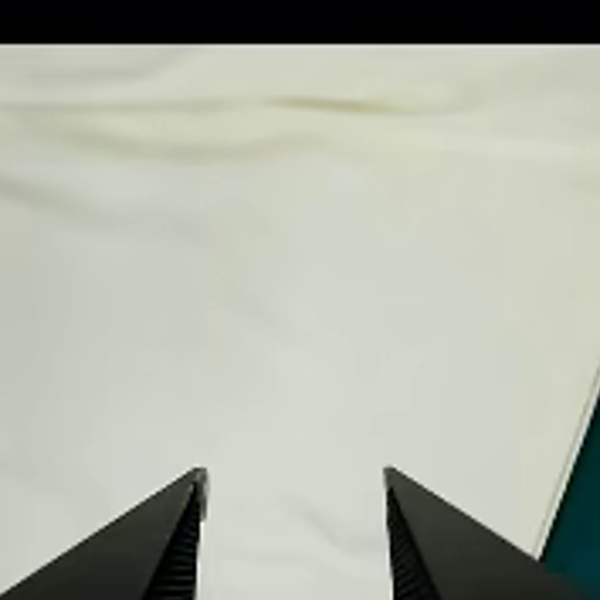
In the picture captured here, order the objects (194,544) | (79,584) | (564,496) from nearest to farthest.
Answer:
1. (79,584)
2. (194,544)
3. (564,496)

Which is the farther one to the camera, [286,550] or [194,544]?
[286,550]

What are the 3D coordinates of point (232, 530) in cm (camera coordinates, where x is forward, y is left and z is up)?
(35.3, 3.1, -10.7)

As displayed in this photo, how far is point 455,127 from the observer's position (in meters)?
0.31

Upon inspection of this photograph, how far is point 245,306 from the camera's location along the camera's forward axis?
1.124 feet

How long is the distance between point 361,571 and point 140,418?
12.3 cm

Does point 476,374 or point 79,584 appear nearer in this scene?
point 79,584

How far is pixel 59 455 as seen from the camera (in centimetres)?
37.5

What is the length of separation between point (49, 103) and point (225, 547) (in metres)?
0.22

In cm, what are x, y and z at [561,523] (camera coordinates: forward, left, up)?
(31.0, -10.4, -8.9)

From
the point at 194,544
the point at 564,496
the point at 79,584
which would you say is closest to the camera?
the point at 79,584

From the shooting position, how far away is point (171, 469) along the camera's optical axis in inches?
14.14

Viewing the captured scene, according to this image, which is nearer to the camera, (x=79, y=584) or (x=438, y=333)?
(x=79, y=584)

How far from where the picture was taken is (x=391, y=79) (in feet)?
1.04

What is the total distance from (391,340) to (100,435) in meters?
0.15

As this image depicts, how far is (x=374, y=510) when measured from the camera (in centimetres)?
33.2

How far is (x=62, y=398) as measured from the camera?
372 mm

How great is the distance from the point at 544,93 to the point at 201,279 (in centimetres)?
15.6

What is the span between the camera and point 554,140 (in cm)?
30.3

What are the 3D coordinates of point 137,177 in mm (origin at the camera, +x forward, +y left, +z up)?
(351, 73, 55)

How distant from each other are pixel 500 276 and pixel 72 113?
0.20 m

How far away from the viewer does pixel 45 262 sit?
367mm

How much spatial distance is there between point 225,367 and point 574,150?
0.544 ft
